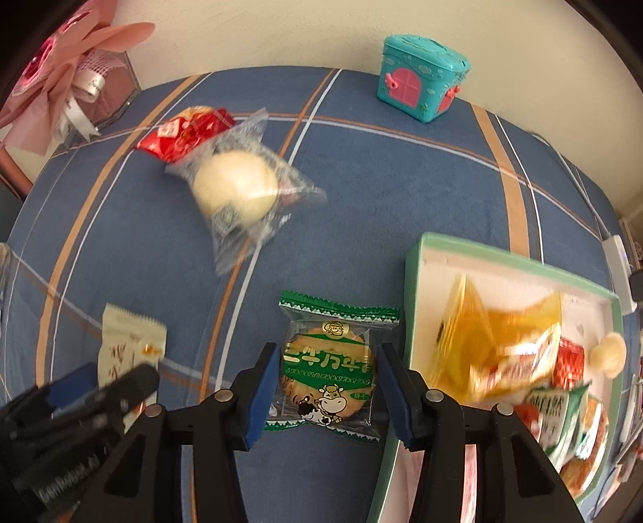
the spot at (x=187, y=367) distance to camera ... 5.2 inches.
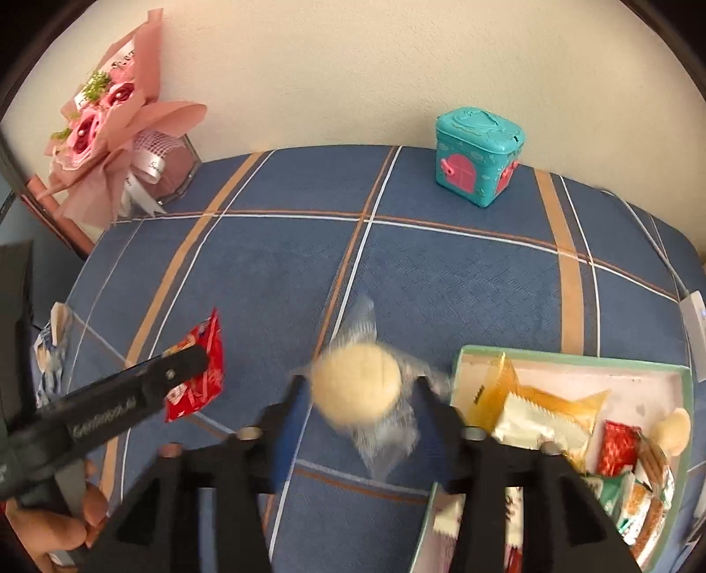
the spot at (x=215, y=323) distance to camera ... 7.1 inches.
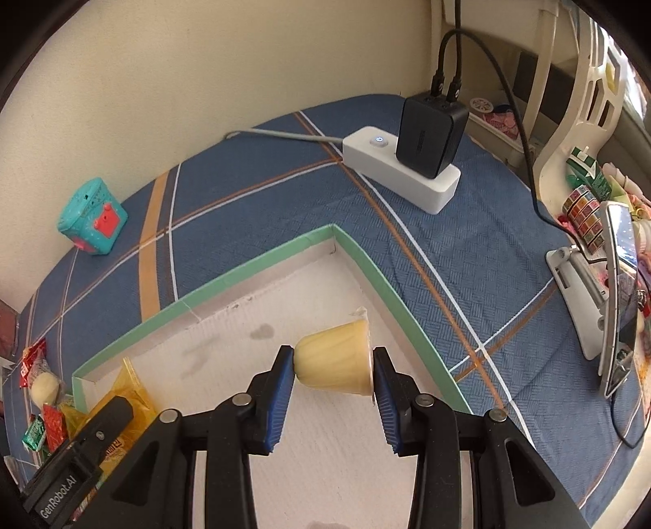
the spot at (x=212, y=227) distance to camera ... 8.3 inches.
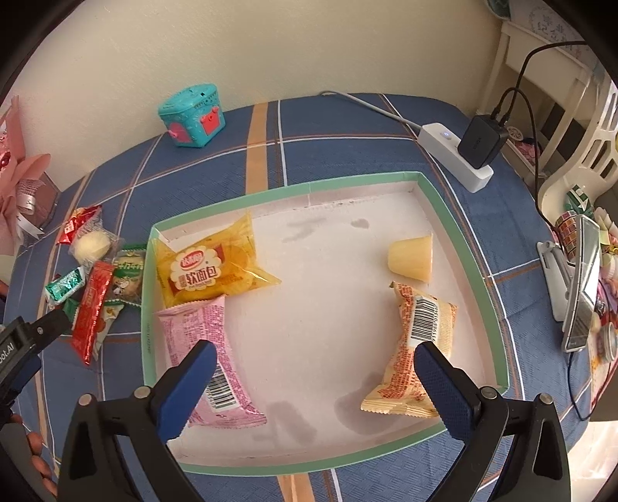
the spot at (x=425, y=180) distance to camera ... 8.3 inches.
